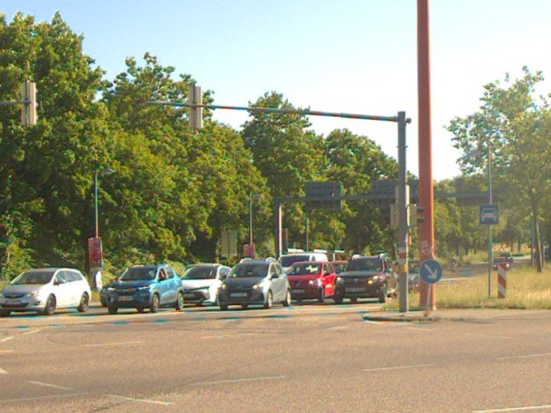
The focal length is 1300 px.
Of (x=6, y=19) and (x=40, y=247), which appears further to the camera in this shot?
(x=40, y=247)

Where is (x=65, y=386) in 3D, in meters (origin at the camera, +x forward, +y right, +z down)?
(15.21, -2.46, 2.01)

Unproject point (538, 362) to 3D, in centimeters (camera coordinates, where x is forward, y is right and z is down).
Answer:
(1839, 374, 212)

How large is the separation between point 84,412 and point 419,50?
26.5 meters

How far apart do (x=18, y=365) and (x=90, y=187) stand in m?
49.4

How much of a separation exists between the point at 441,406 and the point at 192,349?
9251 millimetres

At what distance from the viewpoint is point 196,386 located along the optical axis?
15078mm

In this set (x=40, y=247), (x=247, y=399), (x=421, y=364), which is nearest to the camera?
(x=247, y=399)

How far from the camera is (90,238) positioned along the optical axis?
6476 cm

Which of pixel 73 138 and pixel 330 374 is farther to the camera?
pixel 73 138

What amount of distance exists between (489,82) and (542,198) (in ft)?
25.1

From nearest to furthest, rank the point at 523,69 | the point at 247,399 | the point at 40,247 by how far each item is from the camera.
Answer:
the point at 247,399, the point at 40,247, the point at 523,69

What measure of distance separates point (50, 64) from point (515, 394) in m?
47.2

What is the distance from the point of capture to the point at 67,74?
191 ft

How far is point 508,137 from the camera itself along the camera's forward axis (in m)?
72.0

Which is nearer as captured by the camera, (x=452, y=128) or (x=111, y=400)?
(x=111, y=400)

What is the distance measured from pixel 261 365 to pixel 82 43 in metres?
43.9

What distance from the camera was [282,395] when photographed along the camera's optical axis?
14.0 meters

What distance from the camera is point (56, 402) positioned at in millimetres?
13598

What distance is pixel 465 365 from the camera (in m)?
17.9

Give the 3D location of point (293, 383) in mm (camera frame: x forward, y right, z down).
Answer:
(15407, 207, 2010)

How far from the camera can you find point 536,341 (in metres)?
22.8

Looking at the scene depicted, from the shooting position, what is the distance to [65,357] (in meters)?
20.3
